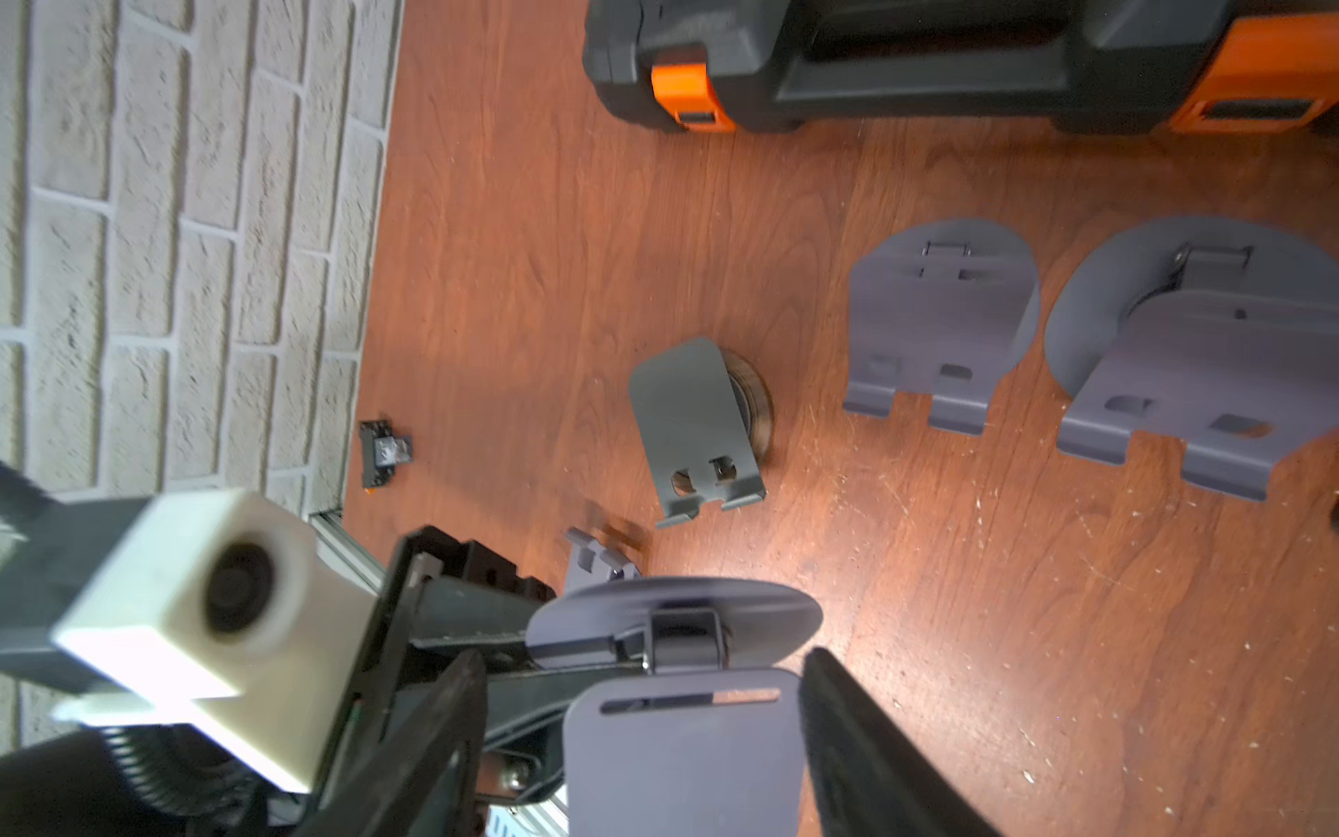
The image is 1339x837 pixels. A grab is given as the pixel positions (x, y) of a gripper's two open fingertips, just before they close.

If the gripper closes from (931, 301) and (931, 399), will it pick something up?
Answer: No

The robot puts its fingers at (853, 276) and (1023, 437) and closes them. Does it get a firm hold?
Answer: No

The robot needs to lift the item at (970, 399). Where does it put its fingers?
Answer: [[918, 436], [951, 198]]

